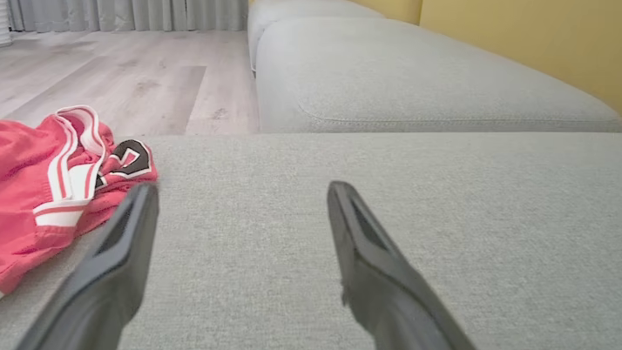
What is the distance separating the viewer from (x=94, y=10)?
3351mm

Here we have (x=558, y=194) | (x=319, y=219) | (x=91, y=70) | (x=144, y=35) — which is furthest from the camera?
(x=144, y=35)

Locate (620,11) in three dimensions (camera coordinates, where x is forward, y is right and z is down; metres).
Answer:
(0.828, 0.551, -0.294)

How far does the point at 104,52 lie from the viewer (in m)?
2.626

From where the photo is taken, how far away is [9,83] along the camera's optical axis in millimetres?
1907

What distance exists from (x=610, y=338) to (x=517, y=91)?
2.011 feet

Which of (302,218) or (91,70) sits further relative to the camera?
(91,70)

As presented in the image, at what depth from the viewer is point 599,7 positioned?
34.36 inches

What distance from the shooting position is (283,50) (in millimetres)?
1116

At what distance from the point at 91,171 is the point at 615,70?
90.6 centimetres

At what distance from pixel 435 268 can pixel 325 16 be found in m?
1.497

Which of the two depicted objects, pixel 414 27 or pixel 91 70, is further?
pixel 91 70

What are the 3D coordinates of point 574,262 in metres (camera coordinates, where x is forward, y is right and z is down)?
(0.291, 0.163, 0.054)

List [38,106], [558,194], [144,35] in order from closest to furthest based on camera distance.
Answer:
[558,194], [38,106], [144,35]

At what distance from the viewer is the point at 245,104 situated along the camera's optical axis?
178.4cm

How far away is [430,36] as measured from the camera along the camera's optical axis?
126.2cm

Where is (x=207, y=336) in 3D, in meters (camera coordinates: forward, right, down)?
(0.219, -0.054, 0.085)

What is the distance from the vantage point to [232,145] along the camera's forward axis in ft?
1.452

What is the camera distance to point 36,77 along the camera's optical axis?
201.6cm

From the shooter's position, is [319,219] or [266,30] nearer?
[319,219]

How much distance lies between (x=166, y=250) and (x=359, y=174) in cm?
18.2

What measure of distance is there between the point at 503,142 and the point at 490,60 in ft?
1.963

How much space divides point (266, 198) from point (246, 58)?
236.9 cm
